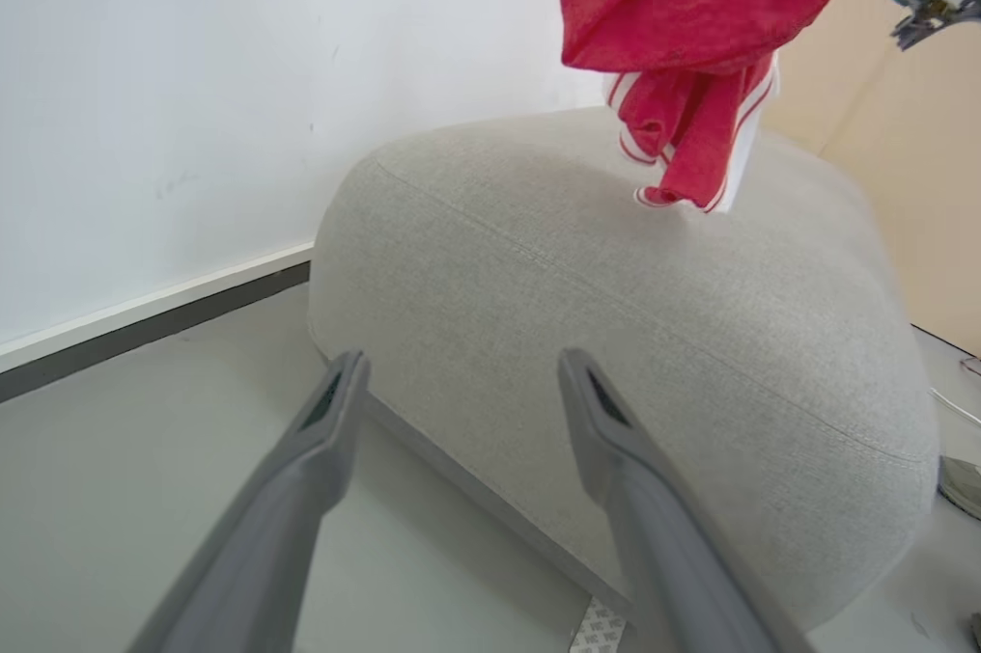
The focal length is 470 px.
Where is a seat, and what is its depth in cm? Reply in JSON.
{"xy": [605, 343], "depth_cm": 33.8}
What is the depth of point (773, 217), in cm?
46.0
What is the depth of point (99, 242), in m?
0.491
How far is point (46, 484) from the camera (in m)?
0.438
